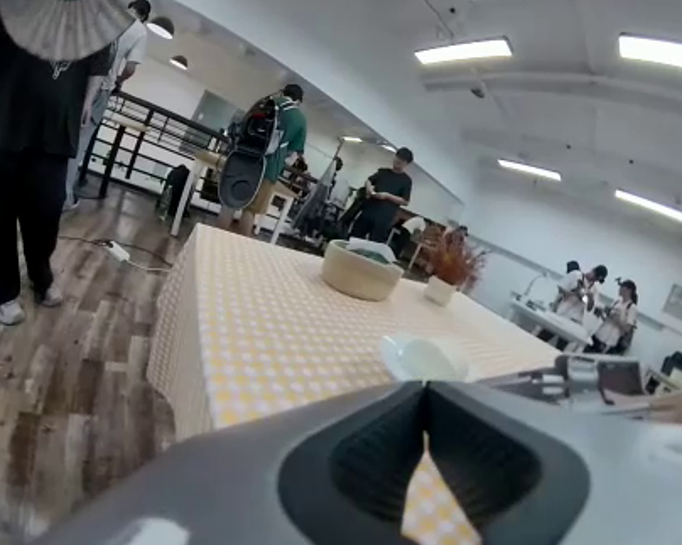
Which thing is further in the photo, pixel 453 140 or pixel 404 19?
pixel 453 140

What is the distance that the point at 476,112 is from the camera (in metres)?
3.411

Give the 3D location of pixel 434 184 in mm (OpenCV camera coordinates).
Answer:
(1899, -1860, 4877)

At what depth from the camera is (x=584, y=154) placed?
2.531 meters

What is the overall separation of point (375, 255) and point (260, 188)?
1.725 meters

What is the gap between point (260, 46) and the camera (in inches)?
98.48

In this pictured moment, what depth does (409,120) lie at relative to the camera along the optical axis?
3.775 metres

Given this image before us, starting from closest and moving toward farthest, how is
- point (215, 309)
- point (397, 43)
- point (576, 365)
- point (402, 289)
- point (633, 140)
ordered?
point (576, 365), point (215, 309), point (402, 289), point (633, 140), point (397, 43)

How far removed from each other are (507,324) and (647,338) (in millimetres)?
4438

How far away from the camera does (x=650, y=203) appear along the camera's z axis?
1659 mm

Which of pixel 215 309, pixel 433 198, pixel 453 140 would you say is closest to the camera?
pixel 215 309

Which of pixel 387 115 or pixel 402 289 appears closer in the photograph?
pixel 402 289

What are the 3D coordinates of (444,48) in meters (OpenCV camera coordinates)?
(0.886, -2.268, 1.859)

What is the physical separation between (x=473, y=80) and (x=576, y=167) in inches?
89.25

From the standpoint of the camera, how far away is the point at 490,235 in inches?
177.59

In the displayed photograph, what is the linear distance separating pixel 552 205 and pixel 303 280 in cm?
523.2

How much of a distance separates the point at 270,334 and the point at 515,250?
5.120 meters

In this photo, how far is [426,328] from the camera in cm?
55.2

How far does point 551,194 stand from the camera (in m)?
3.643

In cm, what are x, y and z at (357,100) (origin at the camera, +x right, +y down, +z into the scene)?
(11.1, -251.2, 331.5)

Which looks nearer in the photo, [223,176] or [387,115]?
[223,176]

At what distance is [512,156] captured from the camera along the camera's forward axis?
12.349 ft

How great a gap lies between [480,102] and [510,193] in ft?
6.802
